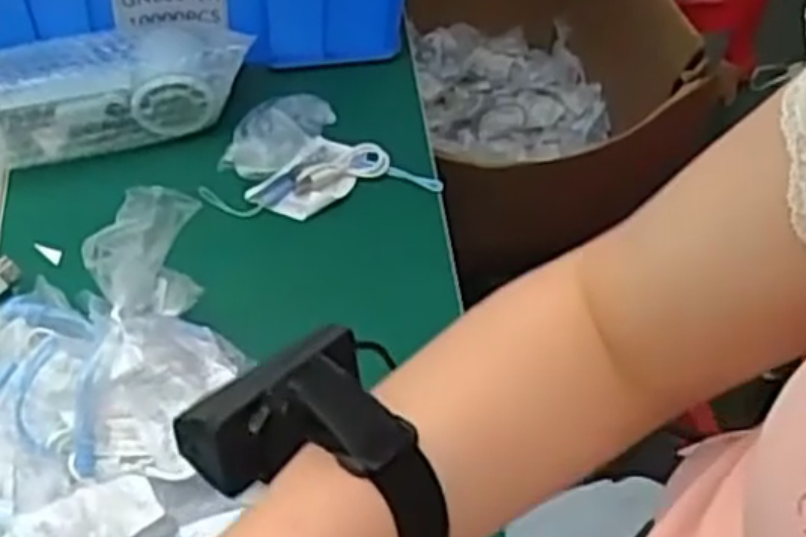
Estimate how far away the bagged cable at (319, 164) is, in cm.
70.7
